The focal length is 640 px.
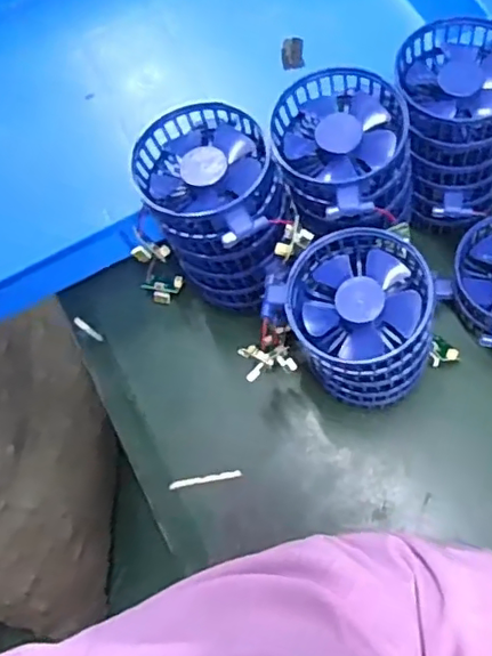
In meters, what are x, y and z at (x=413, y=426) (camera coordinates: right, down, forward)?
(0.134, 0.077, 0.481)

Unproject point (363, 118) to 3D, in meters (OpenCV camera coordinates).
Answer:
(0.080, -0.137, 0.407)

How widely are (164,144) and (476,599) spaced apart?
1.120ft

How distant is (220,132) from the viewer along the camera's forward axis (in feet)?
1.441

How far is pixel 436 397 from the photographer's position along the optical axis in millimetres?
480

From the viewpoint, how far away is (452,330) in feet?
1.623

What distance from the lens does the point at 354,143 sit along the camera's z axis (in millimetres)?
408

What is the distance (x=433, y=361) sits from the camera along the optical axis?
0.479 m

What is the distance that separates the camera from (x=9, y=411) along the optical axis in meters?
0.970

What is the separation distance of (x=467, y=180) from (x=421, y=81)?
3.12 inches

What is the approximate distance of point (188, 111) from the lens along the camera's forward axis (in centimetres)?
43.5

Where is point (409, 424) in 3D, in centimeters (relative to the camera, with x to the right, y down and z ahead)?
(13.0, 7.6, 48.2)

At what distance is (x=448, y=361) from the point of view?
18.67 inches

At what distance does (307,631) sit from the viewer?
0.898ft
